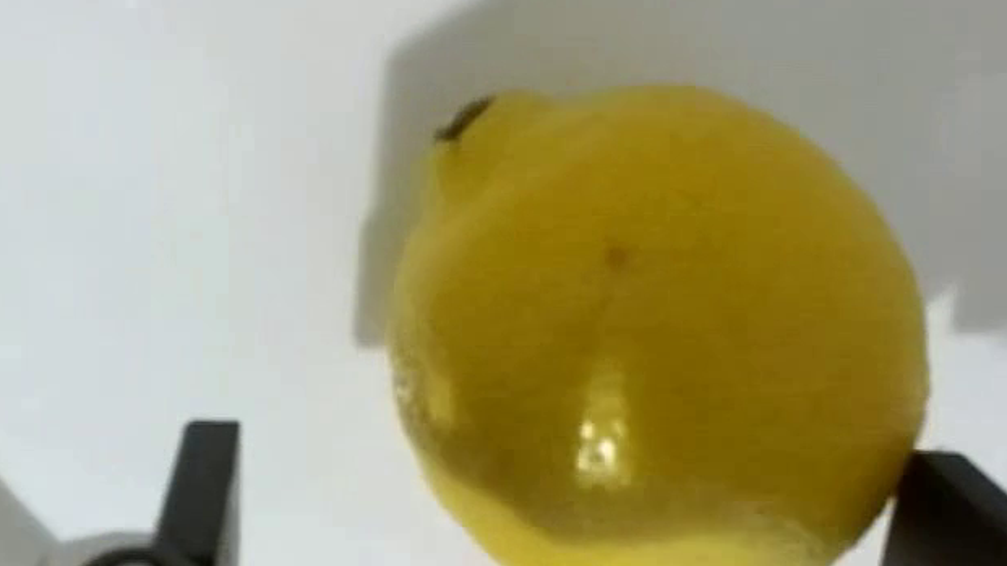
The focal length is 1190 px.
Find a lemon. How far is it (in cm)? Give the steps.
Pixel: (659, 359)
Edges: (392, 371), (926, 338)
Size in pixels = sqrt((926 - 392)^2 + (371 - 338)^2) = 535 px
True size ≈ 6.6 cm
Depth = focal length * true size / size in pixels = 1190 * 6.6 / 535 = 14.7 cm
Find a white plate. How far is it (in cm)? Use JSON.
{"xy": [99, 122], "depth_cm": 17.4}
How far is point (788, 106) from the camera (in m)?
0.18
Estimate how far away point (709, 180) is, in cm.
14.0
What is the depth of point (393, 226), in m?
0.18
